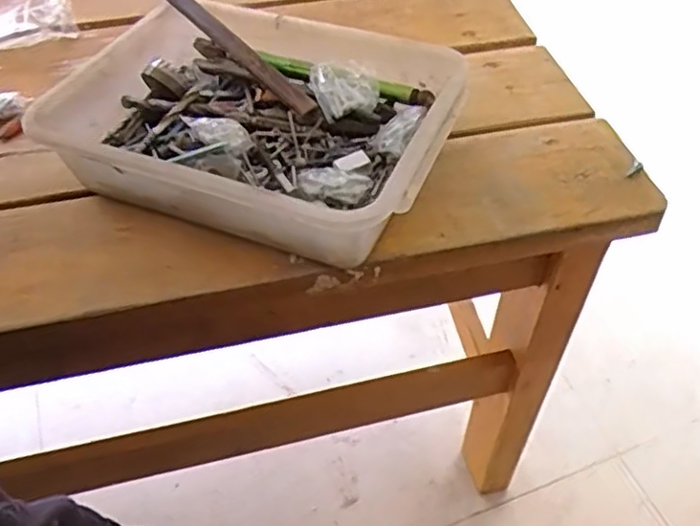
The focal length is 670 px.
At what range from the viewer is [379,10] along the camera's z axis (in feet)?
1.810

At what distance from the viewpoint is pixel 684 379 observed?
79.0 cm

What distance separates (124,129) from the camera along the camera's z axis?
0.427 metres

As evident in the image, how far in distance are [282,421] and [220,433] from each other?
48 mm

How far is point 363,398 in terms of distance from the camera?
52.5 cm

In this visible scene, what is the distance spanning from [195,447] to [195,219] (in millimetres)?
205

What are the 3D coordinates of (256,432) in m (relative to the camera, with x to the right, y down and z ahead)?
(-0.072, 0.132, 0.518)

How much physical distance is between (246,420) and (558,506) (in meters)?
0.369

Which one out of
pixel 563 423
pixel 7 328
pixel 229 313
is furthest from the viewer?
pixel 563 423

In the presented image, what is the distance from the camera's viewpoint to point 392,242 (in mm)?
378

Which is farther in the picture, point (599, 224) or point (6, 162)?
point (6, 162)

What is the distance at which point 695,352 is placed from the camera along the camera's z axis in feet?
2.656

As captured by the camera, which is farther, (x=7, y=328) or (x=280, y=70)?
(x=280, y=70)

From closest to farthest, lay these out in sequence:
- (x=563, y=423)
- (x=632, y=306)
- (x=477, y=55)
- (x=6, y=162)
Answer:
(x=6, y=162)
(x=477, y=55)
(x=563, y=423)
(x=632, y=306)

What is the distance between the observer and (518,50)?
0.518 meters

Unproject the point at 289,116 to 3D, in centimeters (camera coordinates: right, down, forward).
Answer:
(-3.7, -9.0, 41.2)

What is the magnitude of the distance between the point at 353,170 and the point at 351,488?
43.8 centimetres

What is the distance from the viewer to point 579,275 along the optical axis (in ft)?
1.438

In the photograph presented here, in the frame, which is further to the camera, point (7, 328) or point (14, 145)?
point (14, 145)

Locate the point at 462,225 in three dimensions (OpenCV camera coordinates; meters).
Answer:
(0.066, -0.022, 0.388)

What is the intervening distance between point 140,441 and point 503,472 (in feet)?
1.181

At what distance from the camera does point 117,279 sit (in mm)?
370

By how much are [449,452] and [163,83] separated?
0.500 m
